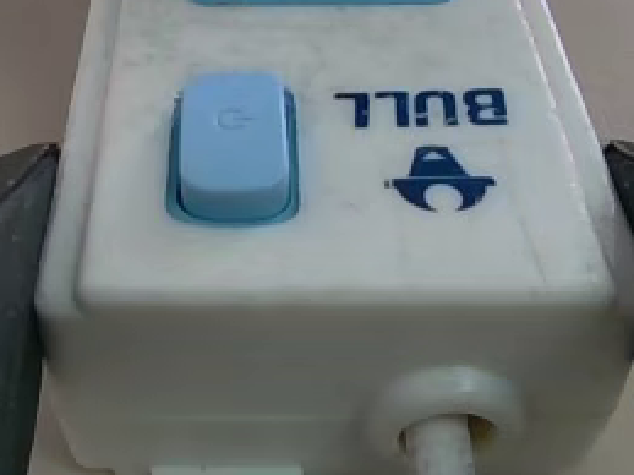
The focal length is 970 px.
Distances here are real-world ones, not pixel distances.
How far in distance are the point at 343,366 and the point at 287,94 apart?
29 millimetres

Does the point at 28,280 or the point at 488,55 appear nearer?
the point at 28,280

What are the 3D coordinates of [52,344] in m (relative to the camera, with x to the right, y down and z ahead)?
(-0.024, 0.010, 0.089)

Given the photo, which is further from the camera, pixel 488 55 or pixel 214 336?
pixel 488 55

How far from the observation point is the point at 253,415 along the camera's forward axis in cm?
9.9

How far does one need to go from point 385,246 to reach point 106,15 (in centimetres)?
4.7

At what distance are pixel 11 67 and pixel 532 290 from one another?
0.092 m

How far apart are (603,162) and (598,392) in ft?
0.075

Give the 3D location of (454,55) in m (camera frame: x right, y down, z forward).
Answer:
(0.015, -0.021, 0.109)

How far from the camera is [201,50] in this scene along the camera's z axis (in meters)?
0.107

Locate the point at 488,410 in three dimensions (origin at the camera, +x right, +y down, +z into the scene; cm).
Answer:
(1.6, 1.6, 9.6)

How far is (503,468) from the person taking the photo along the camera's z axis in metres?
0.107

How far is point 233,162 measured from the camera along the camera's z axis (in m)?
0.091

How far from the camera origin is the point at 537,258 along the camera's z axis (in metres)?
0.090

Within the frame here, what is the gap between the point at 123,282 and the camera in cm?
8.6

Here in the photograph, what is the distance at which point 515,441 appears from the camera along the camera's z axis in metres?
0.103

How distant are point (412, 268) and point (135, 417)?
0.032m

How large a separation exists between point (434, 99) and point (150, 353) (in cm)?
4.0

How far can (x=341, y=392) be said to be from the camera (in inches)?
3.79

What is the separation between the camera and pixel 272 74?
0.099m
